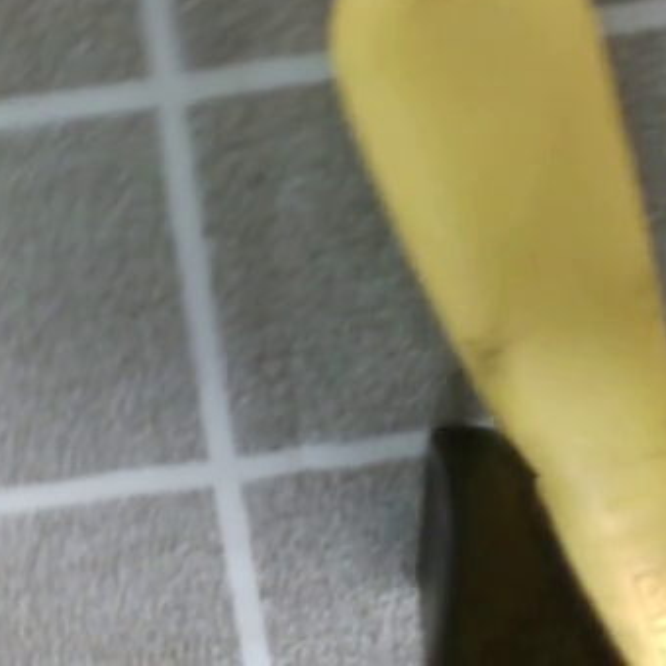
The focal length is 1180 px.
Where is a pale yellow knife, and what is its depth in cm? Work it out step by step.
Pixel: (520, 218)
Opposite edges: (441, 323), (657, 267)
Span in the image = √((657 - 441)² + (323 - 267)²) = 223 px
True span ≈ 2.1 cm
Depth = focal length × true span / span in the image = 1180 × 2.1 / 223 = 11.1 cm
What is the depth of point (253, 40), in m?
0.12
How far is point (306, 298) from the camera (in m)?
0.13
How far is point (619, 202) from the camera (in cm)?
11.1
